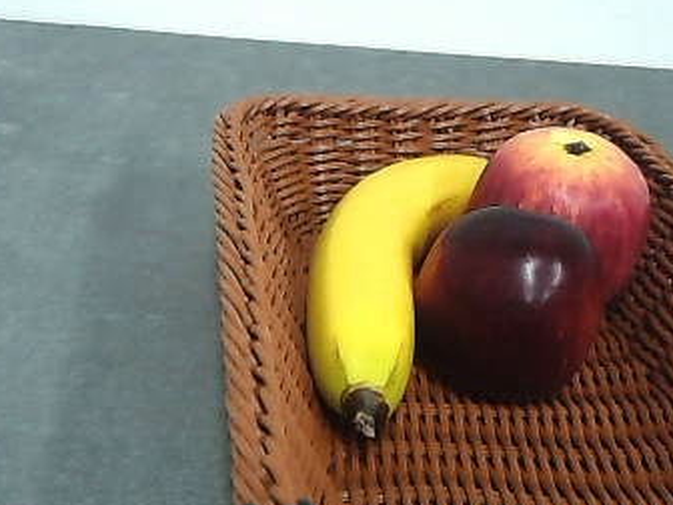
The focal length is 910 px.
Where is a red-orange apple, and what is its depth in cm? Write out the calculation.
Location: (567, 181)
Endpoints: (503, 145), (641, 251)
Size in the image = √((641 - 503)² + (251 - 145)²) = 174 px
Real size ≈ 6.7 cm
Depth = focal length · real size / size in the image = 910 · 6.7 / 174 = 35.0 cm
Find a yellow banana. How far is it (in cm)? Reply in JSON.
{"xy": [367, 281], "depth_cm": 32.1}
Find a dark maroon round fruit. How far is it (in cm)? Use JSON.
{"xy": [511, 293], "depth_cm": 30.2}
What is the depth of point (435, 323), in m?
0.32
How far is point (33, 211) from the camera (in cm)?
45.0
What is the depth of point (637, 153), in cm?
40.3
